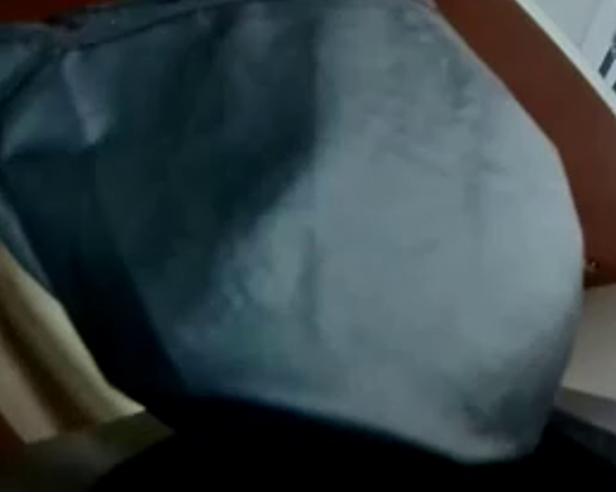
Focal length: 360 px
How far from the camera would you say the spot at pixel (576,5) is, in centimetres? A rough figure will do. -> That's 43 centimetres.
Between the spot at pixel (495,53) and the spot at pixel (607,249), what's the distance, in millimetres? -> About 143 millimetres apart.
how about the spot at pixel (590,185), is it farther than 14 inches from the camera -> No.
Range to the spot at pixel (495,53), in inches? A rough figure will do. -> About 6 inches.
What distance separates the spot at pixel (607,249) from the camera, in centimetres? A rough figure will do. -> Close to 18 centimetres.
